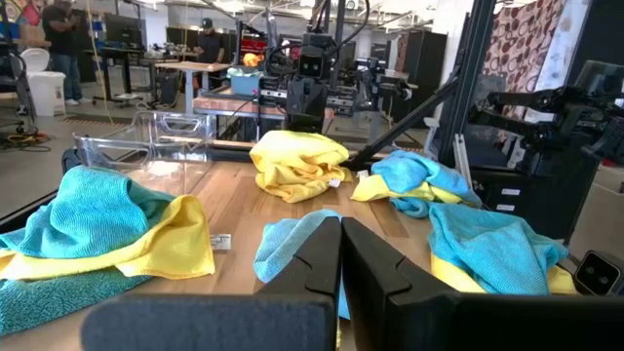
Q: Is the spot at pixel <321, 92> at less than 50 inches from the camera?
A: yes
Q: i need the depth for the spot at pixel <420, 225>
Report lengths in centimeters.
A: approx. 52.9 centimeters
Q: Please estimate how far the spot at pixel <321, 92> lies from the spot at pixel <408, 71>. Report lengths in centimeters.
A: approx. 404.1 centimeters
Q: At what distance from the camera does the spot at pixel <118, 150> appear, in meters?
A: approx. 0.537 meters
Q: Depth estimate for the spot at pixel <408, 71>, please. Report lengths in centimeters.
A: approx. 418.9 centimeters
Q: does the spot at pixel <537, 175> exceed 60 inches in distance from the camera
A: no
